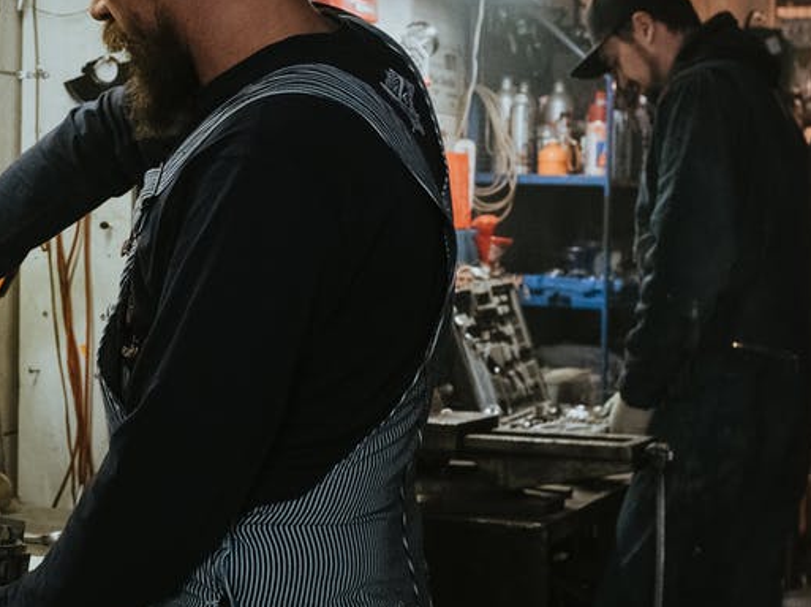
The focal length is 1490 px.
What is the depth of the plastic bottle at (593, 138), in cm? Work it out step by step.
Endpoints: (597, 90), (597, 177)
Actual size ≈ 30.5 cm
Size in pixels = 177 - 90 = 87 px
Distance from the camera = focal length * actual size / size in pixels = 1490 * 30.5 / 87 = 522.4 cm
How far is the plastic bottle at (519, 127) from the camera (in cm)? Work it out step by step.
Endpoints: (524, 81), (522, 172)
Actual size ≈ 33.1 cm
Size in pixels = sqrt((524 - 522)^2 + (172 - 81)^2) = 91 px
Distance from the camera = focal length * actual size / size in pixels = 1490 * 33.1 / 91 = 542.0 cm
